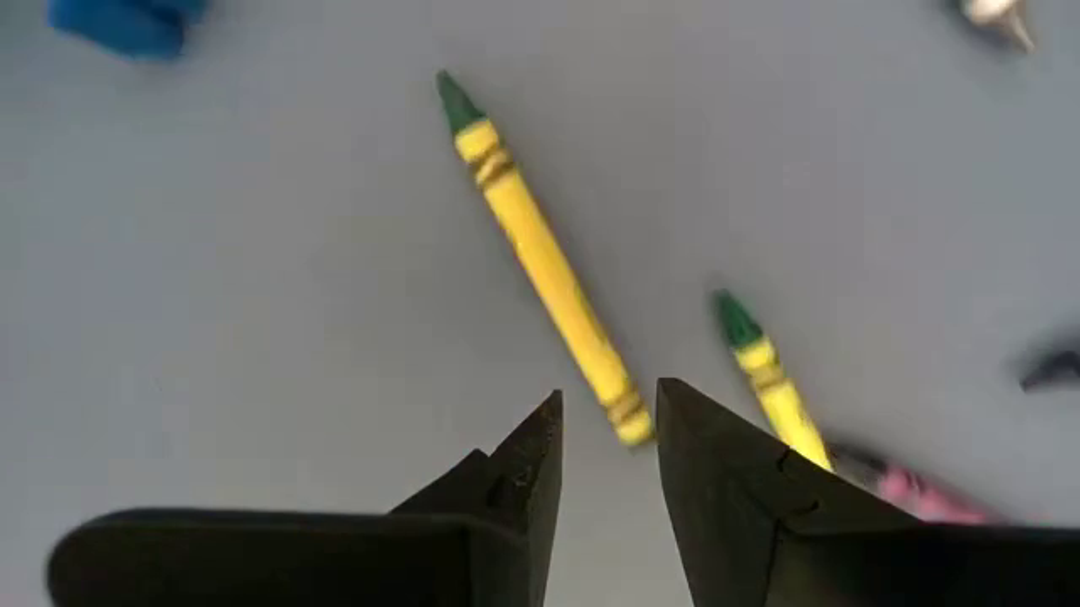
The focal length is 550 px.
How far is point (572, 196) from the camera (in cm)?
12.1
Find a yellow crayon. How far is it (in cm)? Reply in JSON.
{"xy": [478, 144], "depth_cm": 11.2}
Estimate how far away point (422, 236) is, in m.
0.122
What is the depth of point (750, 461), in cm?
7.0
